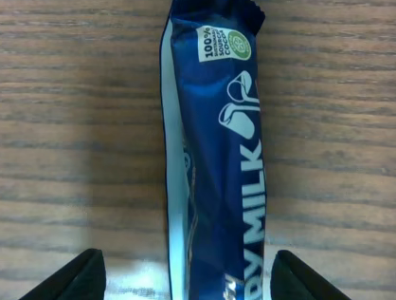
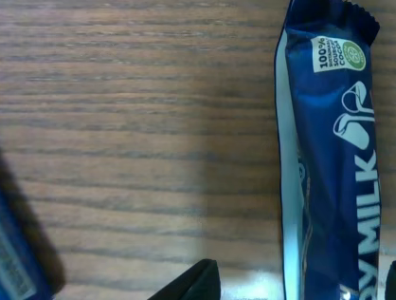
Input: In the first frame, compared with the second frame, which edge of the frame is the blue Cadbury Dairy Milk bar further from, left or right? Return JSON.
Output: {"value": "right"}
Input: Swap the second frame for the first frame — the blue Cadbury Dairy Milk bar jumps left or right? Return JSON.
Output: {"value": "left"}
